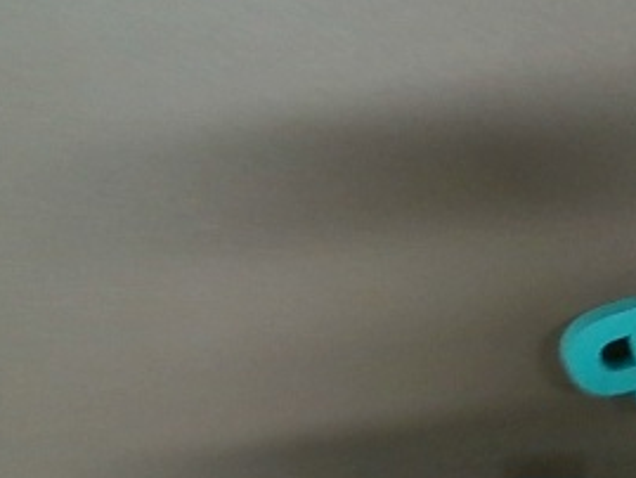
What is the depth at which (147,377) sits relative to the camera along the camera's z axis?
24.2cm

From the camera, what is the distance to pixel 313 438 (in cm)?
24.3

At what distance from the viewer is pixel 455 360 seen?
23.5 centimetres

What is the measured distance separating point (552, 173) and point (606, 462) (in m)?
0.08

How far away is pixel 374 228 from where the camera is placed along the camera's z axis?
0.751 feet

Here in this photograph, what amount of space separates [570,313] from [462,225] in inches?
1.44

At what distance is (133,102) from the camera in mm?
227

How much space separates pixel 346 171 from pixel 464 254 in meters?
0.04

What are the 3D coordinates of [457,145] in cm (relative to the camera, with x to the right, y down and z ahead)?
(3.4, -2.3, 22.3)

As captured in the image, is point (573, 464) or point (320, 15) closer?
point (320, 15)

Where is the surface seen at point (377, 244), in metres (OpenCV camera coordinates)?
(0.015, 0.002, 0.230)

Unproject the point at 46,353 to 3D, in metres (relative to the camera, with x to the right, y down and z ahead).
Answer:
(-0.069, 0.030, 0.243)

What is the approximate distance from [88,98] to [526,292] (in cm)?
11.6

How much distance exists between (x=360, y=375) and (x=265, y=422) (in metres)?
0.03

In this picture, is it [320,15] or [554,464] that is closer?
[320,15]

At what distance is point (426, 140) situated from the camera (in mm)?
223

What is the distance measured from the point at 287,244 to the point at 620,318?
0.09 metres

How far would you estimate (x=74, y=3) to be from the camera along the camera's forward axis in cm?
22.3

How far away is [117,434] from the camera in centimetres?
24.7

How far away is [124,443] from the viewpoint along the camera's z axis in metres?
0.25
